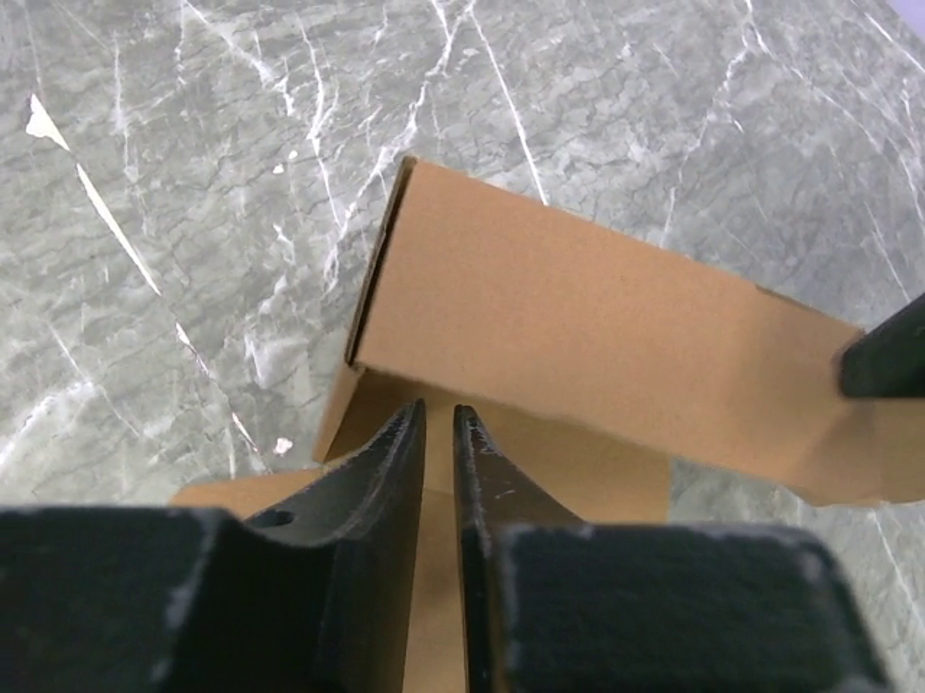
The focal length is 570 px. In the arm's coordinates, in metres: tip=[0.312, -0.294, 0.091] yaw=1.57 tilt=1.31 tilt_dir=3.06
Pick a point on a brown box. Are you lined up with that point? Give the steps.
Brown box: at (609, 354)
Spot straight below the gripper: (438, 417)
Error right in the image ≈ 0.035 m
Error up in the image ≈ 0.011 m
Image right, in the arm's axes = (cos(yaw), sin(yaw)) = (cos(1.57), sin(1.57)) = (0.001, 1.000)
Image up, in the arm's axes = (-sin(yaw), cos(yaw)) = (-1.000, 0.001)
Move = error right × image right + error up × image up = 0.035 × (0.001, 1.000) + 0.011 × (-1.000, 0.001) = (-0.011, 0.035) m
Target = tip + move = (0.312, -0.294) + (-0.011, 0.035) = (0.301, -0.259) m
Length of the move = √((-0.011)² + 0.035²) = 0.037 m
Lined up (within 0.02 m)? 0.037 ≥ 0.02, so no
